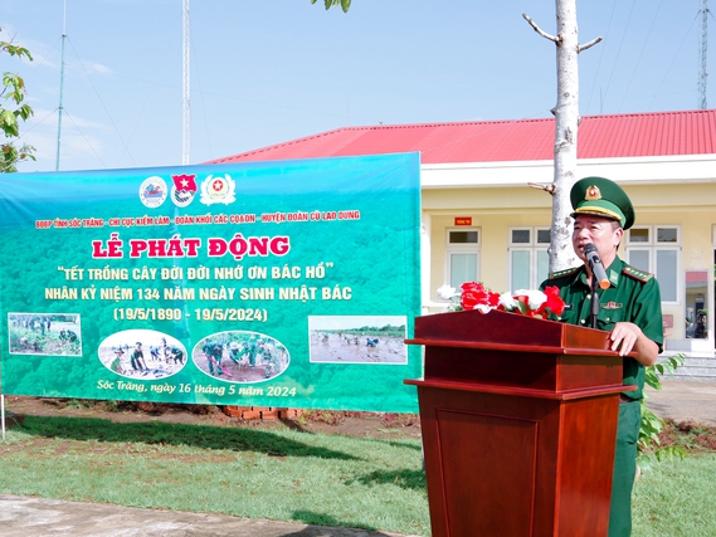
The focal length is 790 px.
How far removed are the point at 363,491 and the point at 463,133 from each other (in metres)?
14.7

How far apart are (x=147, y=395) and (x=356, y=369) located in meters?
2.07

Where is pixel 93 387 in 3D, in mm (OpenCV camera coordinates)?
(-2517, 1139, 7510)

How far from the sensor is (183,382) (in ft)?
23.7

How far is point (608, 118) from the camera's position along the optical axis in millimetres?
18773

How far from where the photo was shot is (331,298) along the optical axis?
6.75 m

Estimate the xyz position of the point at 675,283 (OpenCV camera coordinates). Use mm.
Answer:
(6325, 301, 15678)

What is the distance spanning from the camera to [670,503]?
519 centimetres

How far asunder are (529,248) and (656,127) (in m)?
4.29

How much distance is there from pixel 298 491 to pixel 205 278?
7.73 feet

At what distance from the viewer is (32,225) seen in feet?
25.2

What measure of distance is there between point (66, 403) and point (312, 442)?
12.9ft

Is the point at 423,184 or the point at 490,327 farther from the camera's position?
the point at 423,184

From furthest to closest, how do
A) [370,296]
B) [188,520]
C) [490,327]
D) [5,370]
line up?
[5,370] → [370,296] → [188,520] → [490,327]

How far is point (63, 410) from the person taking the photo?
9311mm

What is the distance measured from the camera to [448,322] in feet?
8.04

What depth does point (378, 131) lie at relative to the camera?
20561 mm

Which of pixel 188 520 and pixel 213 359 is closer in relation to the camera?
pixel 188 520

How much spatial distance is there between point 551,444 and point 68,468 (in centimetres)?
517

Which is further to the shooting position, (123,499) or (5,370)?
(5,370)

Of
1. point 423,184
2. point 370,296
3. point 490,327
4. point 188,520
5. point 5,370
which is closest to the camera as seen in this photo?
point 490,327

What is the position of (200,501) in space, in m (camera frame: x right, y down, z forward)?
(-1.05, 1.55, 5.25)

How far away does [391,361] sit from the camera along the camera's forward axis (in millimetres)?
6577
